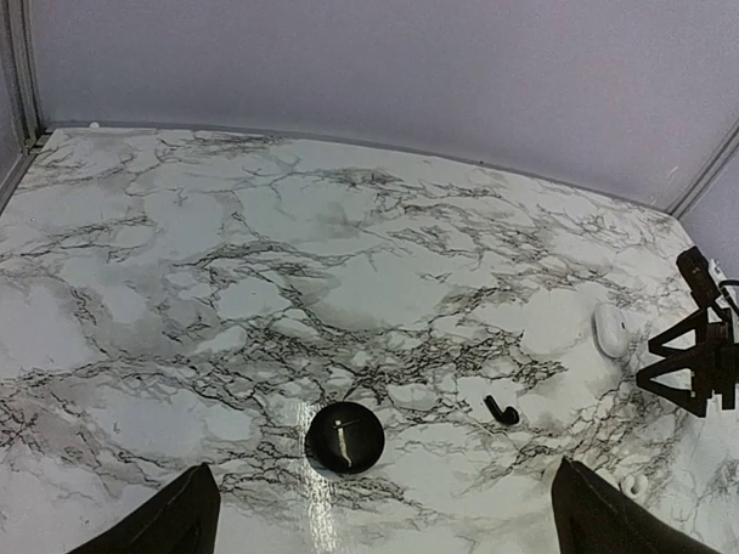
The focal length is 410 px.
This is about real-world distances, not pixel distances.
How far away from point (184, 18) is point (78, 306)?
1.070 feet

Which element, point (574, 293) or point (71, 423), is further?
point (574, 293)

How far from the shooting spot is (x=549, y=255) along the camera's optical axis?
18.32 inches

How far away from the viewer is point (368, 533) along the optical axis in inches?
8.78

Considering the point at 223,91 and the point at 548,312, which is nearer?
the point at 548,312

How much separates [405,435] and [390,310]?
0.11 meters

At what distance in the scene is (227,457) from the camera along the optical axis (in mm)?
233

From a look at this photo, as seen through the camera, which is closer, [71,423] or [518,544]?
[71,423]

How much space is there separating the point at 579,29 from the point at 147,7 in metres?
0.54

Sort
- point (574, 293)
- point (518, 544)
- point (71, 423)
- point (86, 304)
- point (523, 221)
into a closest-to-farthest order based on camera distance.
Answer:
point (71, 423), point (518, 544), point (86, 304), point (574, 293), point (523, 221)

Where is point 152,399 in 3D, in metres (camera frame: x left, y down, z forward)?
(0.146, 0.081, 0.241)

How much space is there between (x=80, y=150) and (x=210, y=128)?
0.533 ft

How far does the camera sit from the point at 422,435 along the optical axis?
0.912ft

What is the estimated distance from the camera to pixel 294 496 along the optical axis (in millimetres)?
228

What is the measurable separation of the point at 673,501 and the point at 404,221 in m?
0.40

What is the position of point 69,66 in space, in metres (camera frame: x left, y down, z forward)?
(0.364, -0.254, 0.360)

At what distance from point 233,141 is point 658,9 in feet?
2.03

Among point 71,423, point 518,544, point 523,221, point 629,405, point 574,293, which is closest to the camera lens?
point 71,423

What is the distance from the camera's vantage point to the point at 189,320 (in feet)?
0.94

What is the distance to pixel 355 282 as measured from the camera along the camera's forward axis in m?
0.35

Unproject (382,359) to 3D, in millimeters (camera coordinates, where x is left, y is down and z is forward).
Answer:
(-10, 63, 312)

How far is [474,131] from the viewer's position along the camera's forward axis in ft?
1.81

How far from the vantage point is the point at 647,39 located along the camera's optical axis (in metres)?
0.44
